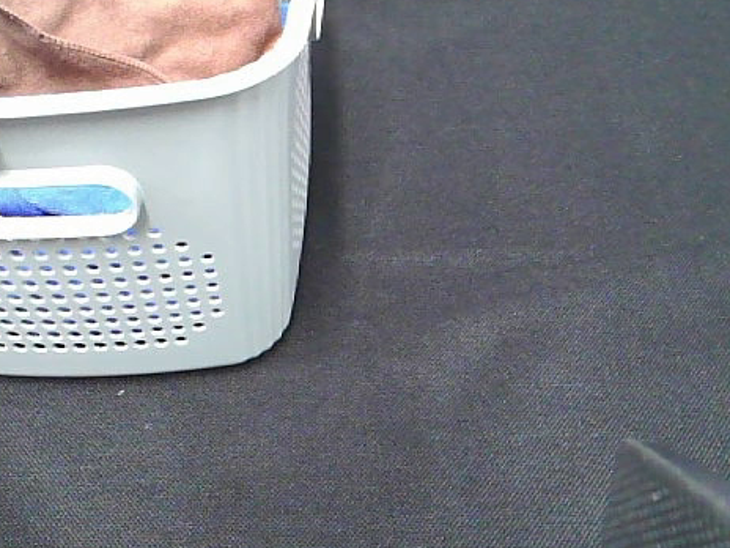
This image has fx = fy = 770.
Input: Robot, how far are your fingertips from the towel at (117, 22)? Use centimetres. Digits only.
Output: 43.9
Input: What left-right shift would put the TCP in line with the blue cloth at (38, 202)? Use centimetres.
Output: left by 13.5
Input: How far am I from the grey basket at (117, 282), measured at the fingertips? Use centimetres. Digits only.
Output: 25.3
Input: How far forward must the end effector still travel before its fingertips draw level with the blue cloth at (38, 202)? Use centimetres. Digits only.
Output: 30.6
